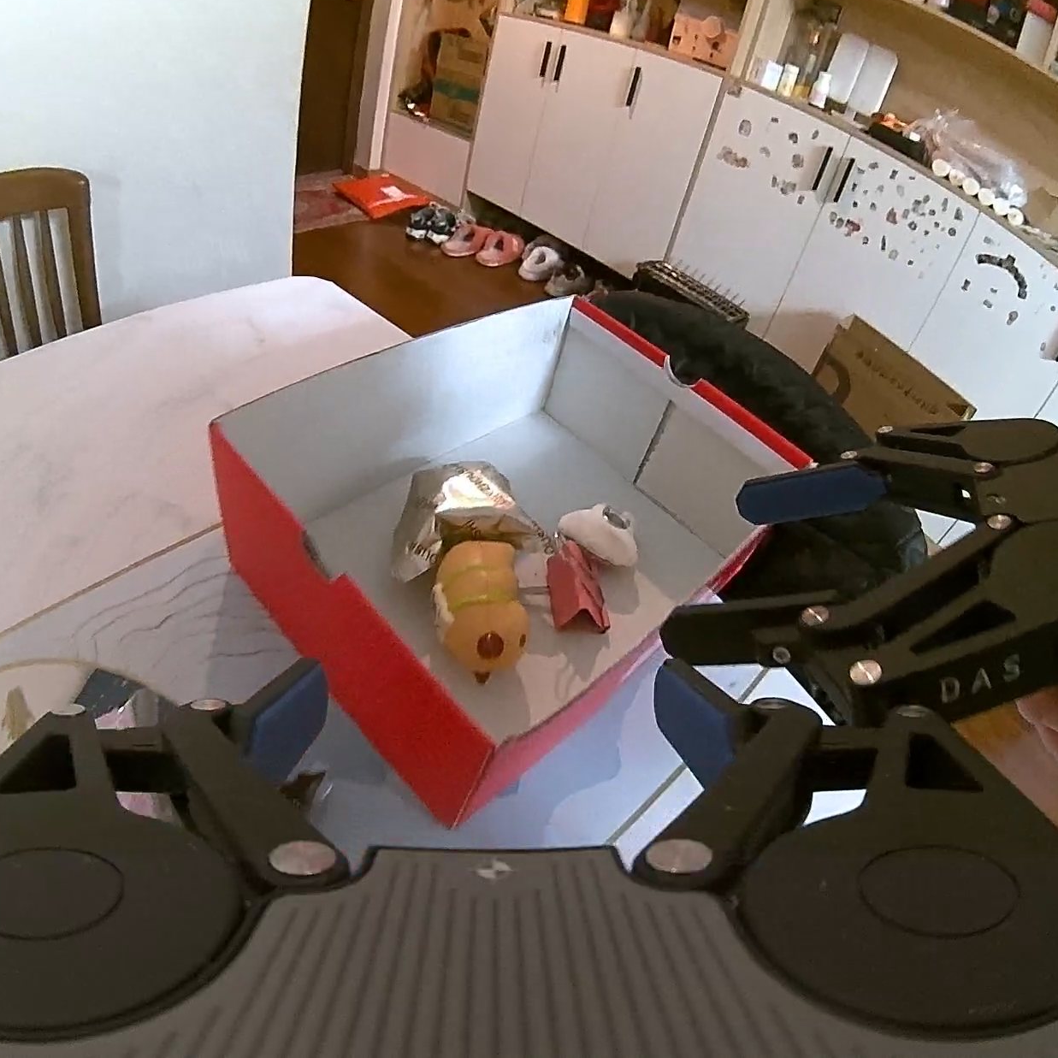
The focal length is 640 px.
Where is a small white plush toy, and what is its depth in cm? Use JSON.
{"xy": [600, 530], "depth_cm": 38.7}
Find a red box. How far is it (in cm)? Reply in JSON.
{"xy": [548, 392], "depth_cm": 48.7}
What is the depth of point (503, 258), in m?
2.25
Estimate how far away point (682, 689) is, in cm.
11.4
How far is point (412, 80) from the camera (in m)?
2.36
